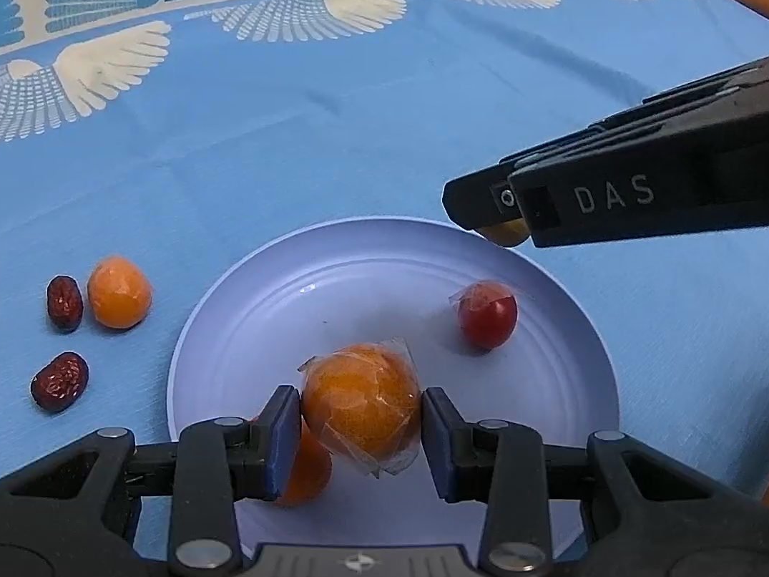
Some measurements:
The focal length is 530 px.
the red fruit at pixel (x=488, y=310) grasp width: 1.2 inches
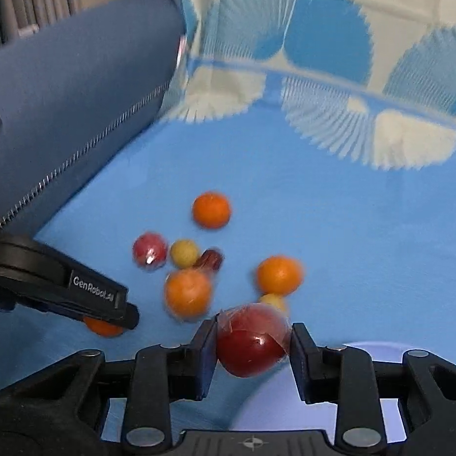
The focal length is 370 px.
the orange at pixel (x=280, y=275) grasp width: 1.6 inches
